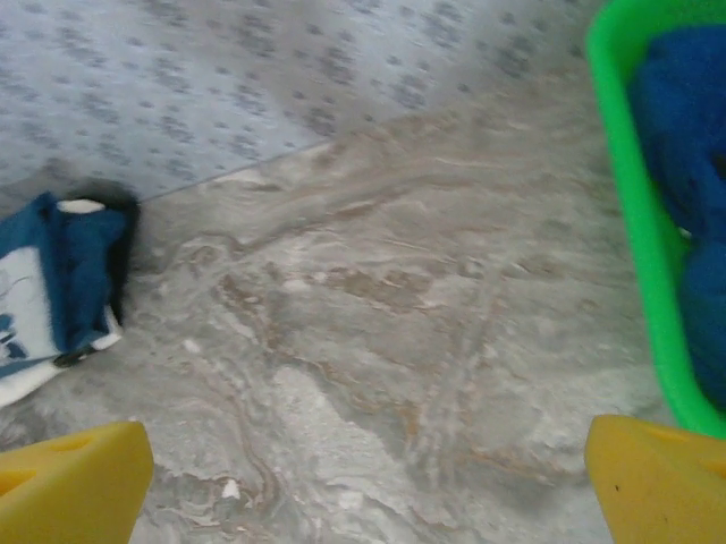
What lateral correction lines the TCP up with the green basket at (624, 193)?
right: 169 mm
sideways + vertical offset from gripper axis to the blue tee at (681, 125)
right: 222 mm and up: 34 mm
how far till the fingertips are even with the green basket at (624, 193)
211 mm
What is the depth gap between the gripper fingertips and the blue tee at (681, 125), along the approach direction only?
252 mm
